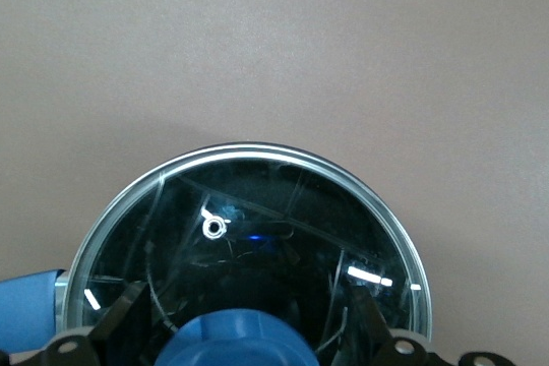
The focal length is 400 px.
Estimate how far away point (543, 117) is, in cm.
26.5
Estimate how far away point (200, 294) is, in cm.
17.5
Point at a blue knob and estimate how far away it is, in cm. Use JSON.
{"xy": [240, 347], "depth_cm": 13.5}
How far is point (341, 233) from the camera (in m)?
0.182
